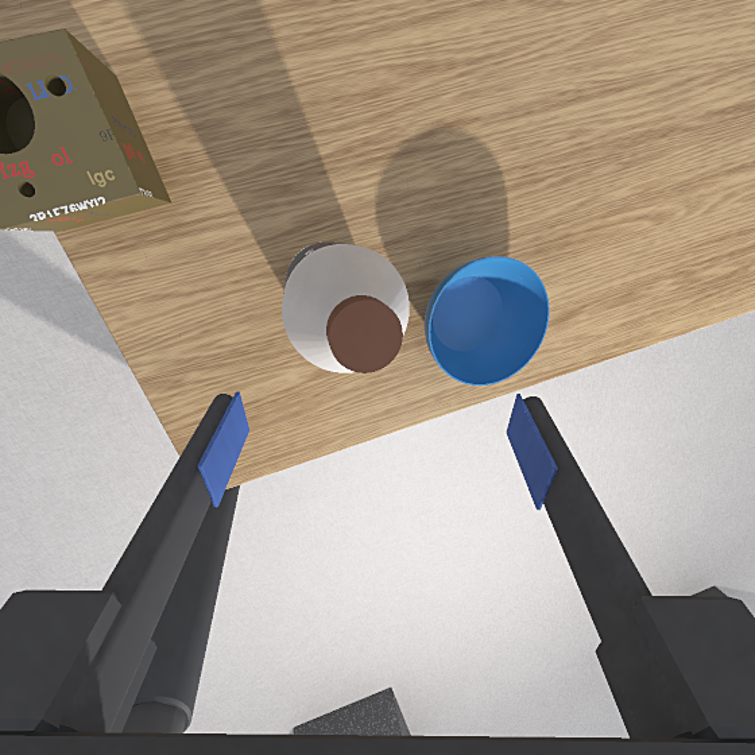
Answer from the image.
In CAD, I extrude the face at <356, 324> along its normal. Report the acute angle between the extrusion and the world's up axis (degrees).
0
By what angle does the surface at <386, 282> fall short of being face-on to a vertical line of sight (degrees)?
59
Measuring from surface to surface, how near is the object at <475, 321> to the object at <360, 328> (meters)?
0.043
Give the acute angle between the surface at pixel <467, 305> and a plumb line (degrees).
90
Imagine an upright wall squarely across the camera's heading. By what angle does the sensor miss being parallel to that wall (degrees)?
66
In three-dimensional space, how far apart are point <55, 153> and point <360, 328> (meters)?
0.200
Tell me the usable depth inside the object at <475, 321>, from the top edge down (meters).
0.042
